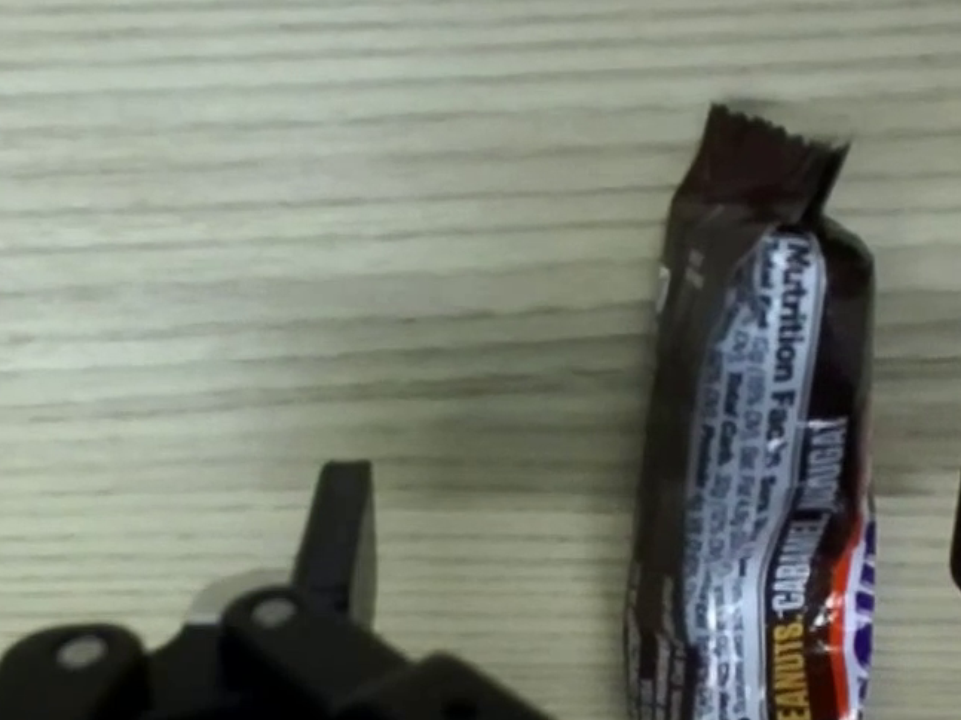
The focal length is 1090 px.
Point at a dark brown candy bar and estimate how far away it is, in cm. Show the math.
Pixel: (765, 419)
Endpoints: (645, 418), (867, 424)
Apparent span = √((867 − 645)² + (424 − 418)²) = 222 px
Actual span ≈ 3.2 cm
Depth = focal length × actual span / apparent span = 1090 × 3.2 / 222 = 15.7 cm
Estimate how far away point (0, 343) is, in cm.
17.8
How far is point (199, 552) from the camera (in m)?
0.19
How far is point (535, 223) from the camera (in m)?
0.17
